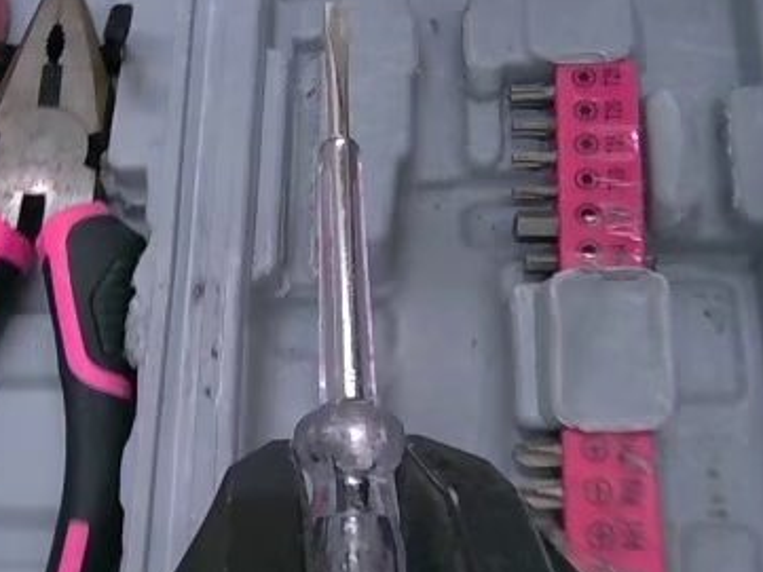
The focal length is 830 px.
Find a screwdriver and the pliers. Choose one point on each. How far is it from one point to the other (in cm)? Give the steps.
Screwdriver: at (347, 444), depth ~ 9.1 cm
Pliers: at (51, 106), depth ~ 18.3 cm
Offset across the image ~ 8.9 cm
Depth offset = 18.3 - 9.1 = 9.2 cm
Total distance = sqrt(offset across the image**2 + depth offset**2) = sqrt(8.9**2 + 9.2**2) = 12.8 cm
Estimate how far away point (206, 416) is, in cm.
15.5
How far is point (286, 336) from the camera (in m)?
0.166
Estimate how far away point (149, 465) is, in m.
0.155
